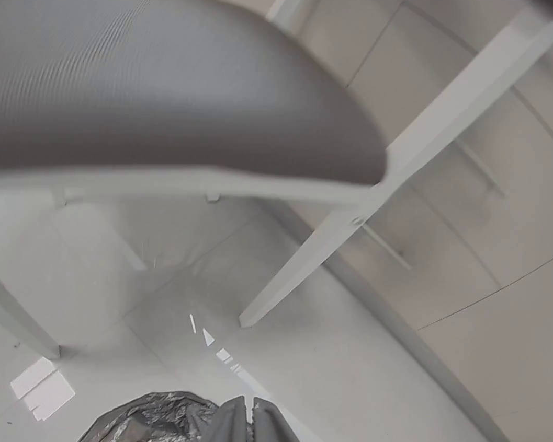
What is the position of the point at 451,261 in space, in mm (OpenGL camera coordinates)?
(334, -67, -467)

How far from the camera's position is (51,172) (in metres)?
0.10

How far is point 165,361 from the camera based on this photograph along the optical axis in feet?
1.35

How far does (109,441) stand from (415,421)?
713mm

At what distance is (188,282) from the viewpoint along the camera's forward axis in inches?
20.85

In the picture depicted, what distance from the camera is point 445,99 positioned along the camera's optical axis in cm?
19.8

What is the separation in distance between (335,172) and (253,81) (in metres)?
0.08

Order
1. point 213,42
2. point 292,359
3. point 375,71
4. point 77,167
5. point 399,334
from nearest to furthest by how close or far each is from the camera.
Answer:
point 77,167, point 213,42, point 375,71, point 292,359, point 399,334

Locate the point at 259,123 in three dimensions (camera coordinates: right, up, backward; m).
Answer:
(-0.008, 0.050, -0.137)

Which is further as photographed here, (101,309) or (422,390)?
(422,390)

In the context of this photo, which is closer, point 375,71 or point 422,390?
point 375,71

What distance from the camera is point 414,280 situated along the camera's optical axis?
529 mm

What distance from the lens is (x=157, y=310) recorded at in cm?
46.4

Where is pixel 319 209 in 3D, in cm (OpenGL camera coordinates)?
(9.6, 2.6, -59.9)

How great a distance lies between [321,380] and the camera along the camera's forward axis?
51.6 centimetres

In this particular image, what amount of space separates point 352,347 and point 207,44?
65.1 cm

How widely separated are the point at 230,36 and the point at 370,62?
31.2 cm

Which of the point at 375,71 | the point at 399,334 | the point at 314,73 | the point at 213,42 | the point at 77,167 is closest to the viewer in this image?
the point at 77,167

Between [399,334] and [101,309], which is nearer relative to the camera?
[101,309]

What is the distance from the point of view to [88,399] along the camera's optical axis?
0.31 meters

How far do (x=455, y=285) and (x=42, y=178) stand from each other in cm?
61.6

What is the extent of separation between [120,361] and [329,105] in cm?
47.8

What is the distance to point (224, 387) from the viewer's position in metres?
0.43
